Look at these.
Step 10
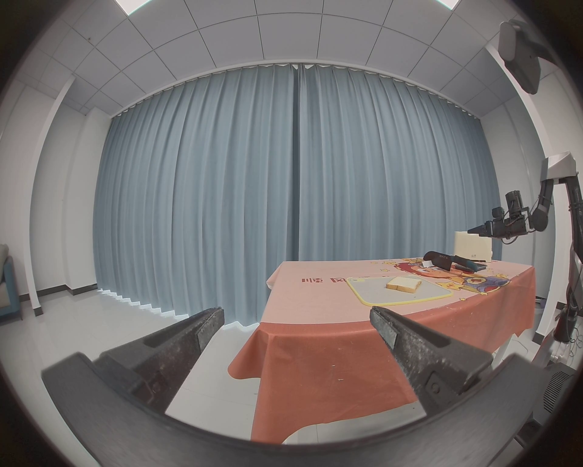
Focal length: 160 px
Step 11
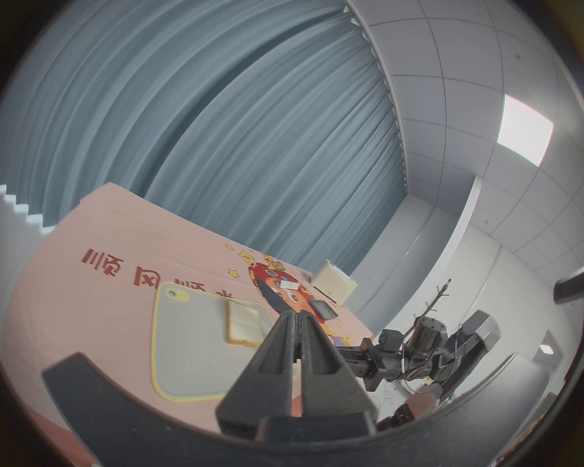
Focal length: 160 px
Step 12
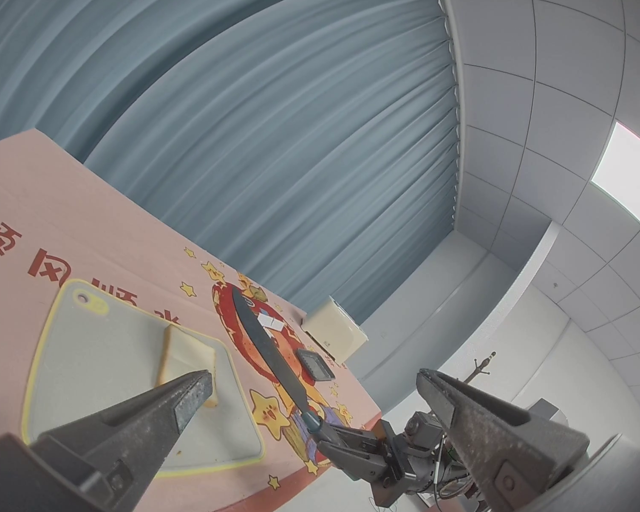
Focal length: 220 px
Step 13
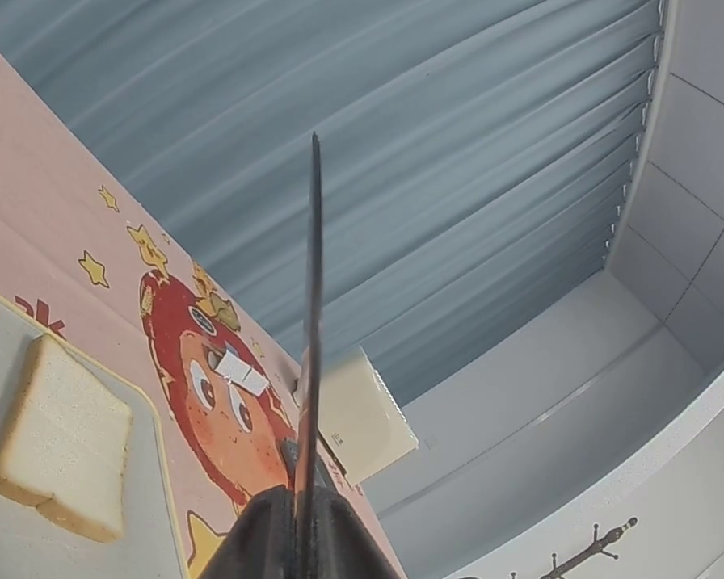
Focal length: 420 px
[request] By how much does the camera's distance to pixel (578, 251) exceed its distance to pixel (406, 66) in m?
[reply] 1.57 m
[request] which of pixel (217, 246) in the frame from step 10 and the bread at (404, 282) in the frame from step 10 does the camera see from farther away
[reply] Pixel (217, 246) in the frame from step 10
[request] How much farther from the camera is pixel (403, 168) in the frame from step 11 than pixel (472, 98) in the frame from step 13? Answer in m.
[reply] 0.87 m
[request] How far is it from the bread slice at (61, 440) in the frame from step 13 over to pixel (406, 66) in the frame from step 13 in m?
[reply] 1.27 m
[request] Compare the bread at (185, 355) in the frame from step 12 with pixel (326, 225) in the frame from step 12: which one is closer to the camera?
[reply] The bread at (185, 355) in the frame from step 12
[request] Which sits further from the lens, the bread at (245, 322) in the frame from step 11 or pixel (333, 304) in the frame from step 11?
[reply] Pixel (333, 304) in the frame from step 11
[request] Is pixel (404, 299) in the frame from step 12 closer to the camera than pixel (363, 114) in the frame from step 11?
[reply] No
